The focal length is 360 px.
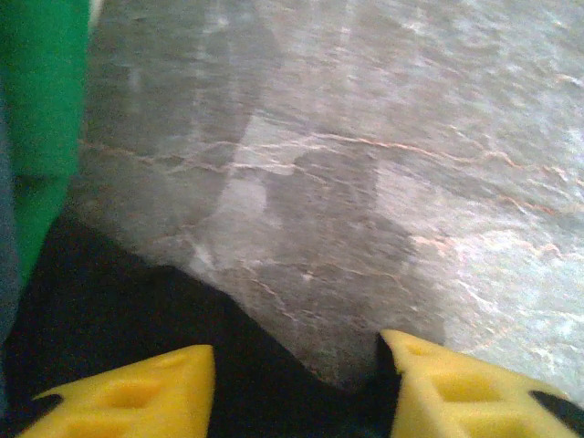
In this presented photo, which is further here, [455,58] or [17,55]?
[455,58]

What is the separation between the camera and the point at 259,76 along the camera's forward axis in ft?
0.30

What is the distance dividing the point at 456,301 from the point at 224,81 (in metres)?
0.08

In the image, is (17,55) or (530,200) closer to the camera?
(17,55)

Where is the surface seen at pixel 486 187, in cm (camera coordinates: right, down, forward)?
(5.0, -0.8, 8.9)

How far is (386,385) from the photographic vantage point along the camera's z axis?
0.08 metres

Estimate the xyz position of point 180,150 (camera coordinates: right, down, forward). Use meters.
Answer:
(-0.028, -0.019, 0.095)

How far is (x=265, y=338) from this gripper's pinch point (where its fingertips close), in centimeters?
0.8

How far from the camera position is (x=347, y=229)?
0.09m

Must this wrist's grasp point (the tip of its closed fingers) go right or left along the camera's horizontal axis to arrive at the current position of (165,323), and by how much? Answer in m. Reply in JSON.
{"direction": "left", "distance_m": 0.032}

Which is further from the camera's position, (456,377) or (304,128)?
(304,128)

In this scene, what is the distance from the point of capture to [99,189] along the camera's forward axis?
9.8 cm

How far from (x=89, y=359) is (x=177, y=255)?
3.2cm

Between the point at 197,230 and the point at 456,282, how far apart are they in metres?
0.07

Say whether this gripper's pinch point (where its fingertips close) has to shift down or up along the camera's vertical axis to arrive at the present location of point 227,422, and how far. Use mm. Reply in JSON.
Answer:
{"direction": "down", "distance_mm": 17}

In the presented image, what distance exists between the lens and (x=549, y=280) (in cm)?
8.9

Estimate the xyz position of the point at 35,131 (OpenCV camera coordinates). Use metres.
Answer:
(-0.049, -0.017, 0.069)

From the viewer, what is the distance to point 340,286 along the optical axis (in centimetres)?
9.4

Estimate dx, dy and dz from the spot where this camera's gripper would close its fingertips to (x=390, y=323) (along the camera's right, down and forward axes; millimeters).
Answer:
(26, -8, 0)

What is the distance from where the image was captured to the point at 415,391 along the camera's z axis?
0.07m

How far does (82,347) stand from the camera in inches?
3.45

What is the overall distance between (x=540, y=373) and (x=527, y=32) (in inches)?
3.35

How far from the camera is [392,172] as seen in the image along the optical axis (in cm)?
9.1

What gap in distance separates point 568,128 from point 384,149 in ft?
0.14

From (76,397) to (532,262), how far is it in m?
0.10
